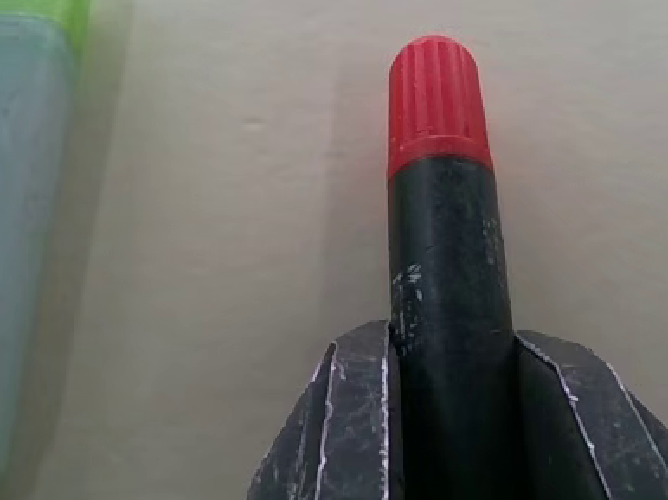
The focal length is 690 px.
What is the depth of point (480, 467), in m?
0.078
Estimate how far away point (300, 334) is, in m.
0.106
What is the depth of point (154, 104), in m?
0.123
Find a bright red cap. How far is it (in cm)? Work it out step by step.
Position in the image: (435, 109)
Opposite edges: (390, 108), (481, 99)
Apparent size = sqrt((481 - 390)**2 + (108 - 99)**2) = 91 px
Actual size ~ 1.5 cm
Depth = focal length * actual size / apparent size = 690 * 1.5 / 91 = 11.4 cm
